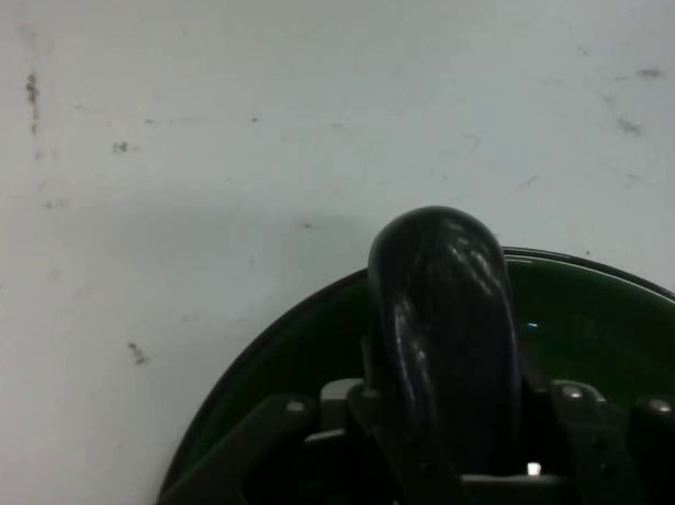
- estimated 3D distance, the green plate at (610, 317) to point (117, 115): 0.226 m
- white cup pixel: White cup not visible
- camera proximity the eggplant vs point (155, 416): The eggplant
